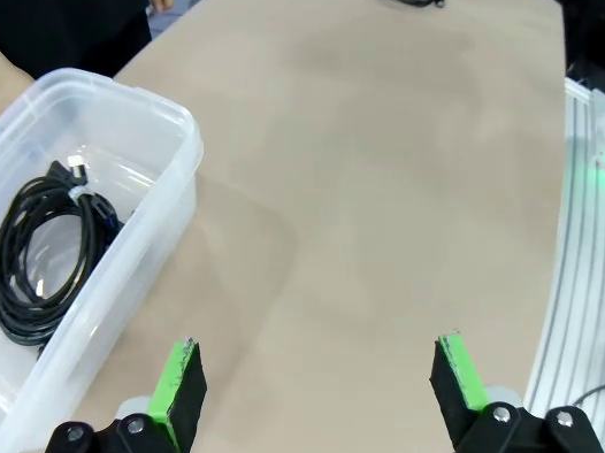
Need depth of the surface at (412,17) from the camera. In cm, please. Close to 60.3 cm.
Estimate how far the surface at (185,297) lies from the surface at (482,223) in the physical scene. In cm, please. About 31.6 cm.
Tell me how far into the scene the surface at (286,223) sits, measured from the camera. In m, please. Close to 0.411 m.
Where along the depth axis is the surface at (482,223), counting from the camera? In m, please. It's roughly 0.425 m from the lens.
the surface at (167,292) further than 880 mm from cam nope
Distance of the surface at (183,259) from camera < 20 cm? nope
